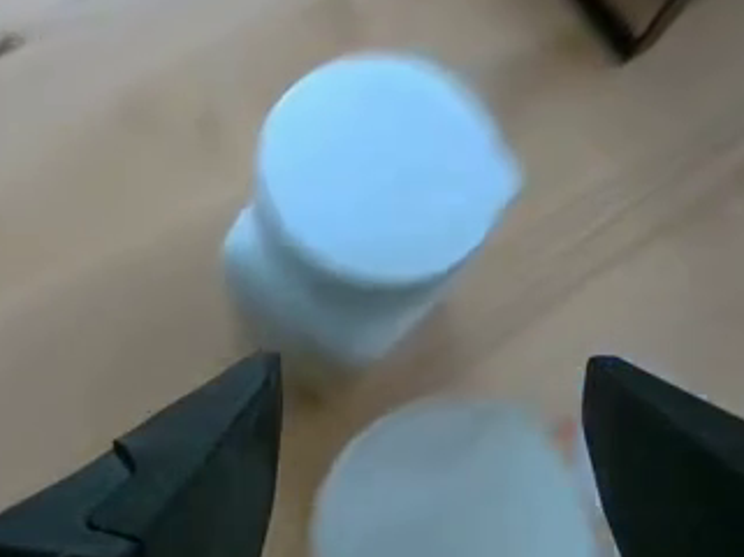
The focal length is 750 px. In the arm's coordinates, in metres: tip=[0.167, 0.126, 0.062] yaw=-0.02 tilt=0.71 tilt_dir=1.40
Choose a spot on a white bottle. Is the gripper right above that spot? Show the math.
White bottle: at (374, 219)
Where the gripper would land: (383, 448)
Gap right in the picture ≈ -0.011 m
Gap up in the picture ≈ 0.026 m
Picture right, in the arm's axes = (cos(yaw), sin(yaw)) = (cos(-0.02), sin(-0.02)) = (1.000, -0.020)
Picture up, in the arm's axes = (-sin(yaw), cos(yaw)) = (0.020, 1.000)
Move = gap right × picture right + gap up × picture up = -0.011 × (1.000, -0.020) + 0.026 × (0.020, 1.000) = (-0.010, 0.026) m
Goal = tip + move = (0.167, 0.126) + (-0.010, 0.026) = (0.157, 0.152) m
Length of the move = √((-0.010)² + 0.026²) = 0.028 m
Lined up (within 0.02 m)? 0.028 ≥ 0.02, so no
